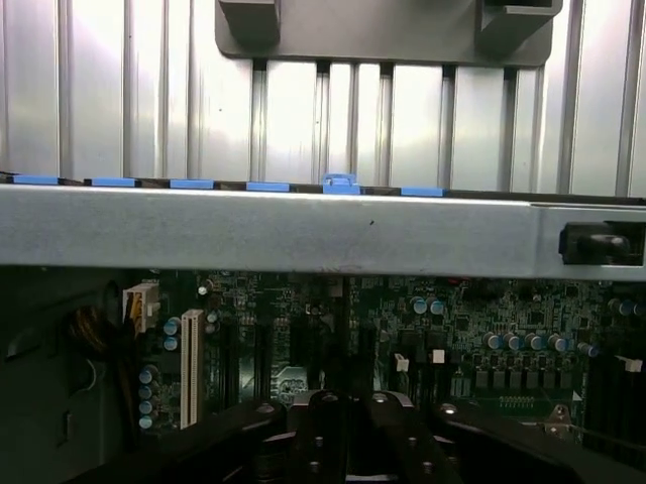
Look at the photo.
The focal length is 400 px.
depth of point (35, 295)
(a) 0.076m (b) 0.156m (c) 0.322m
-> b
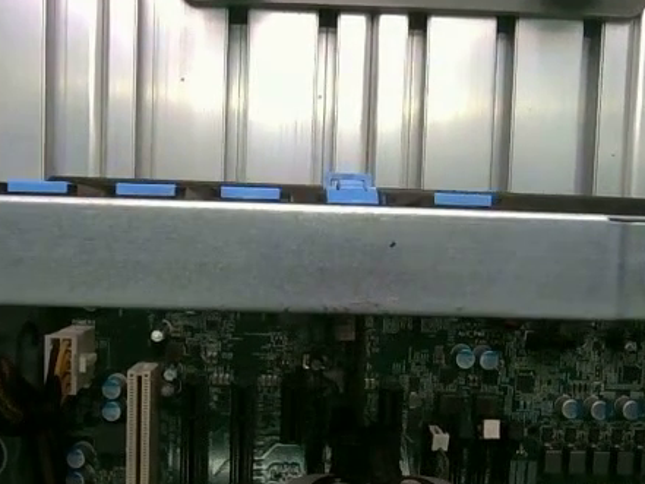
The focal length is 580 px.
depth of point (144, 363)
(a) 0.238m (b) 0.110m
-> a
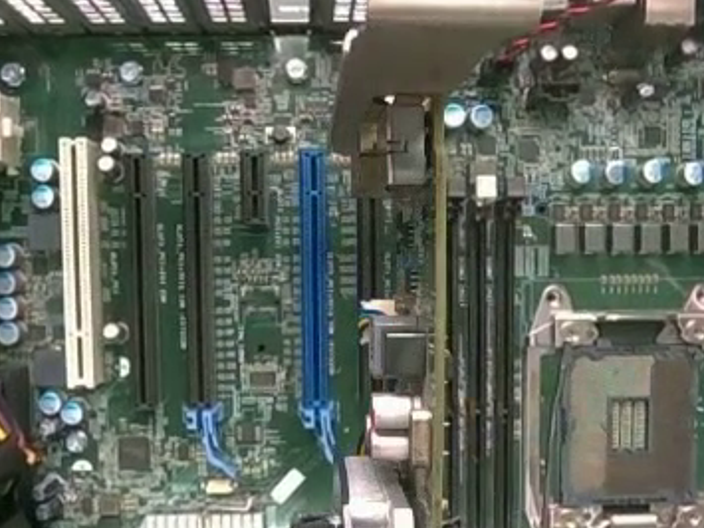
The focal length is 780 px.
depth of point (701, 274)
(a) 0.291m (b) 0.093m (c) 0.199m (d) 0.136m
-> a
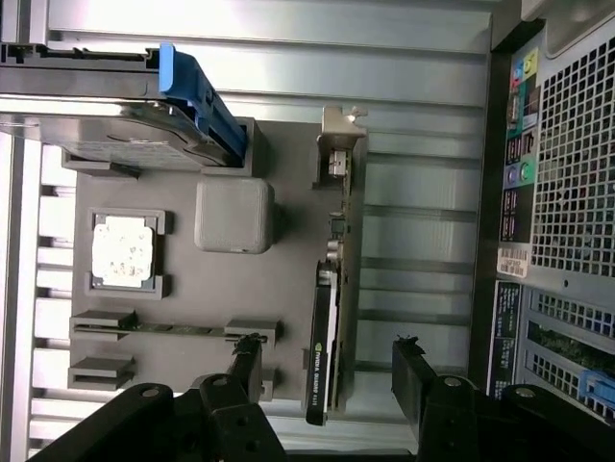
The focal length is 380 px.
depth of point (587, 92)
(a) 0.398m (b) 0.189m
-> b
